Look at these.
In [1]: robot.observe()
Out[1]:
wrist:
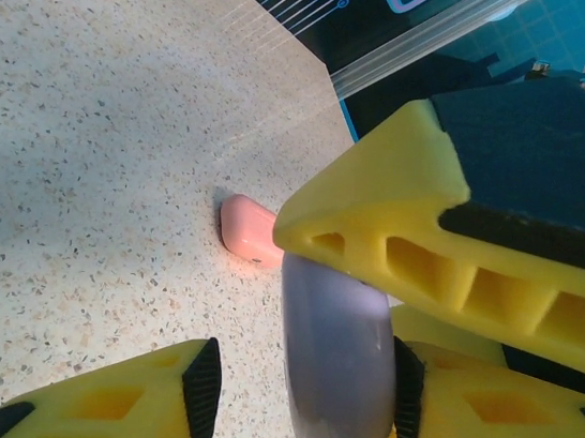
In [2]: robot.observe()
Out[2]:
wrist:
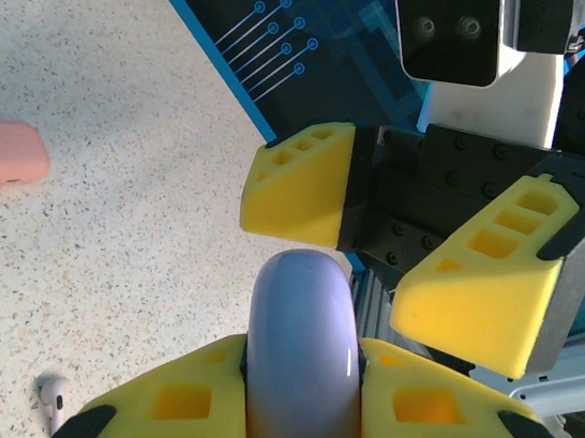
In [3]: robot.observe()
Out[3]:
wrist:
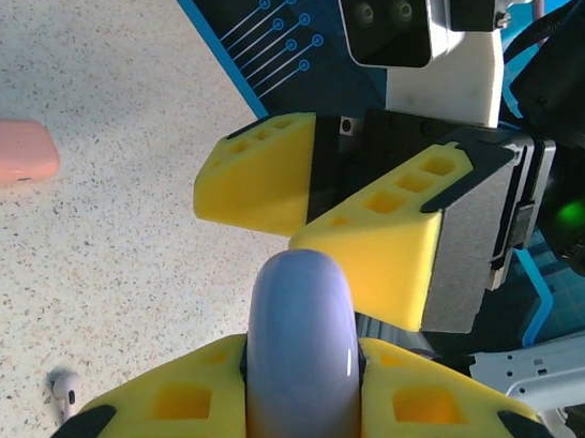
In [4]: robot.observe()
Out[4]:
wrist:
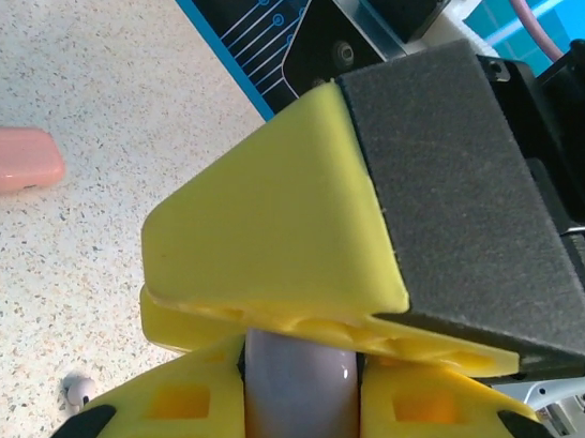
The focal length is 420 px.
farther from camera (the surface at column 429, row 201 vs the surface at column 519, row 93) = The surface at column 519, row 93
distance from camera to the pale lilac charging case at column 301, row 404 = 67 millimeters
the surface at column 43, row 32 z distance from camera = 371 millimeters
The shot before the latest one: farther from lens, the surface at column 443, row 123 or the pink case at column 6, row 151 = The pink case at column 6, row 151
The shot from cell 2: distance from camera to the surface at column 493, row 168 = 156 millimeters
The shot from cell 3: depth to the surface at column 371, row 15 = 153 millimeters
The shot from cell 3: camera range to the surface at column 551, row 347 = 427 millimeters
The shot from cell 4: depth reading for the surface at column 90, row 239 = 314 millimeters
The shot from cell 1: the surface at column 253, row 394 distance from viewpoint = 254 millimeters
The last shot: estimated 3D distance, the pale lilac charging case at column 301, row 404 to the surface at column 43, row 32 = 427 millimeters
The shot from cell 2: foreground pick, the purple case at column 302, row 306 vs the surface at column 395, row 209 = The purple case at column 302, row 306
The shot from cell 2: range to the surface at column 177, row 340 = 346 millimeters
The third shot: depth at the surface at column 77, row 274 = 297 millimeters
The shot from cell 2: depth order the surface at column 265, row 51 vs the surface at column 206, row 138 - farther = The surface at column 265, row 51
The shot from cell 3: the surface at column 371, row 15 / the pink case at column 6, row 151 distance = 248 millimeters
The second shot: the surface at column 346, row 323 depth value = 74 millimeters
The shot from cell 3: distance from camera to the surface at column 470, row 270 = 118 millimeters
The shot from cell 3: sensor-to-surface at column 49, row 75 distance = 353 millimeters
